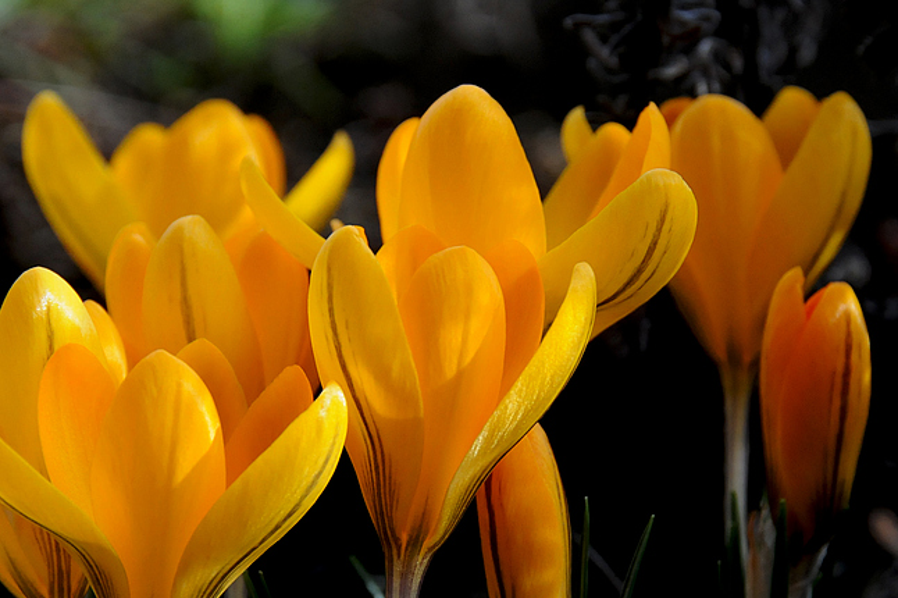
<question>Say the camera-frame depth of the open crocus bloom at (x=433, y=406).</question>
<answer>0.162 meters</answer>
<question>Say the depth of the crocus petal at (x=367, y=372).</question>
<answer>0.158 meters</answer>
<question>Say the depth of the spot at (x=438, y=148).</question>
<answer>0.173 meters</answer>
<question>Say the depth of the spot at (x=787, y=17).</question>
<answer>0.267 meters</answer>
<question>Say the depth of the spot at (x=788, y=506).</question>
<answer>0.195 meters</answer>
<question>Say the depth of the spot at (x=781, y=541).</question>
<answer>0.191 meters</answer>
